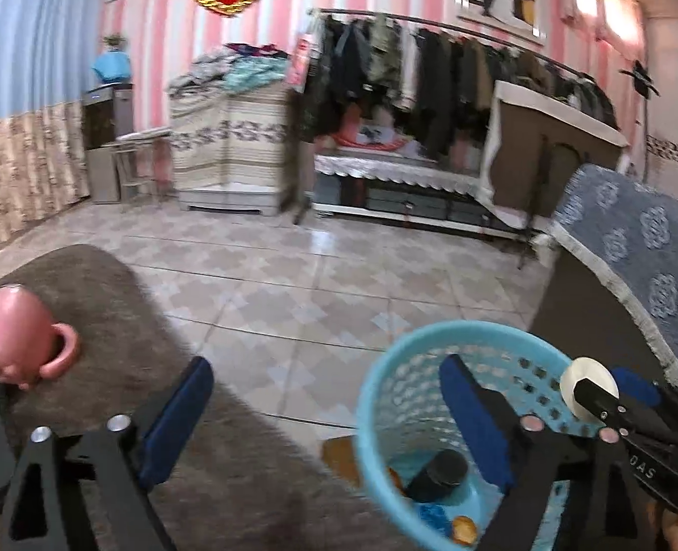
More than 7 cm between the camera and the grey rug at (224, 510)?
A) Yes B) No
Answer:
A
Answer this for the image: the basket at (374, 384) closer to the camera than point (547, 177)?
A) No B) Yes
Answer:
B
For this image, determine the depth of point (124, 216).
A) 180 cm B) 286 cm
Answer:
A
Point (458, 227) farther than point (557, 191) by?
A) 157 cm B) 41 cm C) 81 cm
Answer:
B
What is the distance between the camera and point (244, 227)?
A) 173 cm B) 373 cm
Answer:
A
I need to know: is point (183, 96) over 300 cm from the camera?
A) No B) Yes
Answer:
A
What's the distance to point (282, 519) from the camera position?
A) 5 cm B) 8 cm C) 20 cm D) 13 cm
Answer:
D
